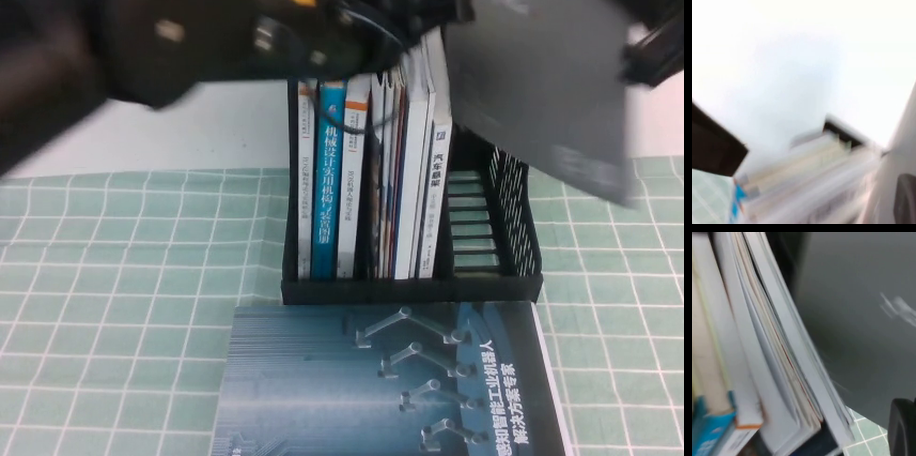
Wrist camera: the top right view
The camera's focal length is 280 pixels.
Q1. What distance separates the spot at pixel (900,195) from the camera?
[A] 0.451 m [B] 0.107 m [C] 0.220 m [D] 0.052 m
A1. [B] 0.107 m

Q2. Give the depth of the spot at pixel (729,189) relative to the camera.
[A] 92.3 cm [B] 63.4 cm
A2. [B] 63.4 cm

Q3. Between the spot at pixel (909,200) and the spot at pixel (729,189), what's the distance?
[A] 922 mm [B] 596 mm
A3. [B] 596 mm

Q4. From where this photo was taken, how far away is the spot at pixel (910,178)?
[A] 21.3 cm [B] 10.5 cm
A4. [B] 10.5 cm

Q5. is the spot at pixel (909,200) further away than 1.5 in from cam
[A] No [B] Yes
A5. [B] Yes

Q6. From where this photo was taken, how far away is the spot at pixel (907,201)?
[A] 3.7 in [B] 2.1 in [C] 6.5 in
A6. [A] 3.7 in

